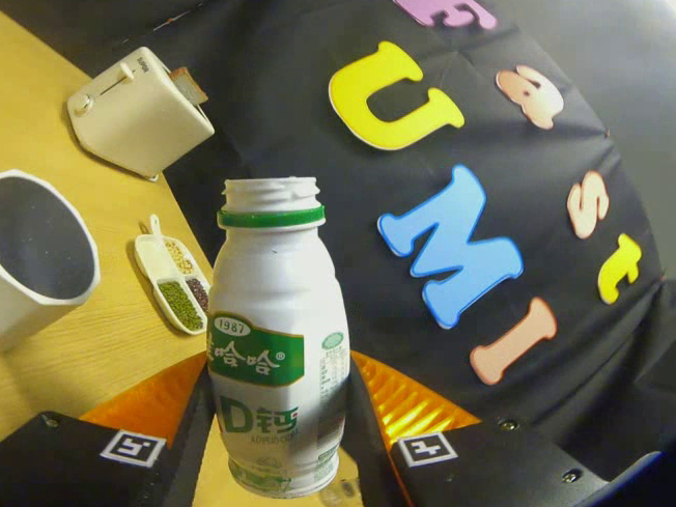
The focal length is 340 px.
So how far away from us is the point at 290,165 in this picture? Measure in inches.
Close to 31.5 inches.
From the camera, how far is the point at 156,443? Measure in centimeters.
6.7 centimeters, roughly.
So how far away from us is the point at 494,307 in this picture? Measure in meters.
Close to 0.793 meters.
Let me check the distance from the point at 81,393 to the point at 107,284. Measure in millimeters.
Around 157 millimeters, point to point.
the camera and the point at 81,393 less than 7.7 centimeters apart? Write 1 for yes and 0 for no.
0
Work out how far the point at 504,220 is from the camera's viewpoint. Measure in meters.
Roughly 0.800 meters.
